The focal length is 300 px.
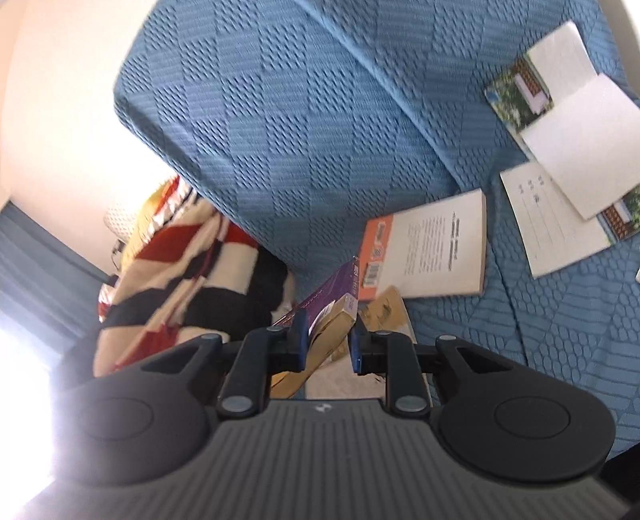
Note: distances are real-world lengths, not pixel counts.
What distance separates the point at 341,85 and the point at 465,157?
184mm

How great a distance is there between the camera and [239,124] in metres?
0.382

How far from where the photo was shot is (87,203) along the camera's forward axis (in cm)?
174.1

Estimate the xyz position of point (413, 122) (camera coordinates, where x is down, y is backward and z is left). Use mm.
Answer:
(-158, -330, -107)

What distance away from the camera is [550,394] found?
0.049m

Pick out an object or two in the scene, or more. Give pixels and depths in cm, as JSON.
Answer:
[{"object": "striped blanket", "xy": [180, 260], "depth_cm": 57.7}, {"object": "orange-and-white book", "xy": [432, 256], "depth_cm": 36.2}]

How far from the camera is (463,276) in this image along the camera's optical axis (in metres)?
0.319

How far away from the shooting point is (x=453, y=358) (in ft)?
0.239

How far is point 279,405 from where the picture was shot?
5.7 cm

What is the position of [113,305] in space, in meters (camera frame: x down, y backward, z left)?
(0.128, -0.552, 0.502)

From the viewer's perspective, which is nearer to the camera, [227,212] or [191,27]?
[191,27]

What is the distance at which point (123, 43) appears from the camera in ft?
2.854

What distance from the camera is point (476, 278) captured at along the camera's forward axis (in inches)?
11.99

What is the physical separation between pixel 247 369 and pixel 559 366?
0.939 feet

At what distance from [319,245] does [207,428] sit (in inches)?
19.19

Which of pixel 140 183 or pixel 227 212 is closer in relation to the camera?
pixel 227 212

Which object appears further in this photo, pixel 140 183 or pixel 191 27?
pixel 140 183

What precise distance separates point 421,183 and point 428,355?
1.216 feet
